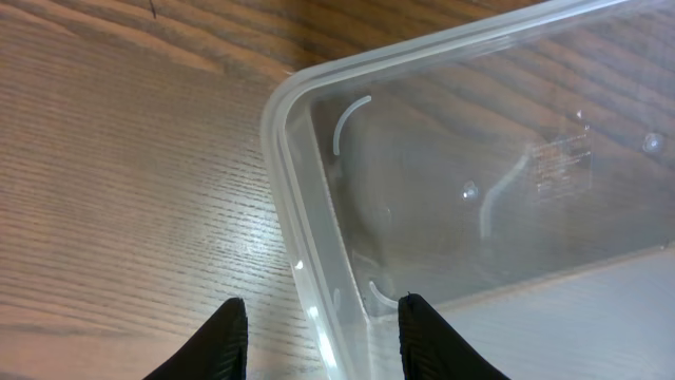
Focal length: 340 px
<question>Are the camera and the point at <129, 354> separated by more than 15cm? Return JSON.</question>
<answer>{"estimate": true}</answer>
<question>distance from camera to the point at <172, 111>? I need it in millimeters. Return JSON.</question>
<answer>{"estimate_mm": 191}</answer>
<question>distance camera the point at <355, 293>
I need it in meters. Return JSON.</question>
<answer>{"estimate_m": 0.234}</answer>
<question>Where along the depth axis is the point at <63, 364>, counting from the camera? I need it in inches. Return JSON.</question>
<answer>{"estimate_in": 9.2}</answer>
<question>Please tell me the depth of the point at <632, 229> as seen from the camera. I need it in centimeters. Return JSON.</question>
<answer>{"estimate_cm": 24.1}</answer>
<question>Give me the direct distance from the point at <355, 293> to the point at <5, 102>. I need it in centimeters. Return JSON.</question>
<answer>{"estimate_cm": 23.0}</answer>
